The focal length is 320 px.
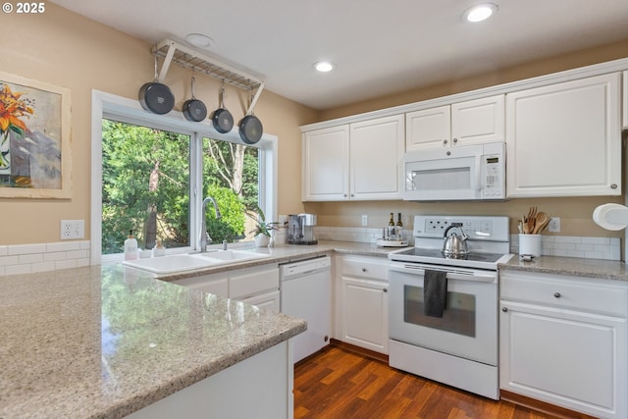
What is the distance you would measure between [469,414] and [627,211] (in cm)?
150

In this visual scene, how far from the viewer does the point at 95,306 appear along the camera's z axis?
1080 millimetres

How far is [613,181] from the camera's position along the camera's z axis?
195 centimetres

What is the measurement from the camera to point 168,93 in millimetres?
2154

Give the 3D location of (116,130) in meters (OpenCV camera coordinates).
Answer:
(-1.35, -0.53, 2.18)

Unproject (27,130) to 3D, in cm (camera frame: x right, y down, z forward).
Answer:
(-146, -41, 164)

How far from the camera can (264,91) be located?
2.96 metres

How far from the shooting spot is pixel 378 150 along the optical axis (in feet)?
9.43

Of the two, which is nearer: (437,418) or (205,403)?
(205,403)

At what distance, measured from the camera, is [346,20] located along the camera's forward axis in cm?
189

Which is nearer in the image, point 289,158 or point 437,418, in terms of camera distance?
point 437,418

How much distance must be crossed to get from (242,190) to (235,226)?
34 centimetres

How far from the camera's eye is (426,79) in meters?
2.75

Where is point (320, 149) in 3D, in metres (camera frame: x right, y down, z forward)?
(0.06, -0.61, 3.25)

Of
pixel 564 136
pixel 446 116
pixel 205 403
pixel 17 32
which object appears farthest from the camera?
pixel 446 116

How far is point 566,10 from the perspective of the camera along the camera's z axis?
1.79m

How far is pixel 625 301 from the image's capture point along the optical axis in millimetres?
1682

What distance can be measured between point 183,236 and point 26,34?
4.91 feet

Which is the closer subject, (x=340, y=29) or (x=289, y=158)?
(x=340, y=29)

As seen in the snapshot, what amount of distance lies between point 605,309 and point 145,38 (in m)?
3.14

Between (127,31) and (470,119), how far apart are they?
2412mm

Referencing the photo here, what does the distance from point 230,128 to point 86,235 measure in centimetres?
126

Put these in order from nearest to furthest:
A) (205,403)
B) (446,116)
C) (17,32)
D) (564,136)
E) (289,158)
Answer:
(205,403) → (17,32) → (564,136) → (446,116) → (289,158)
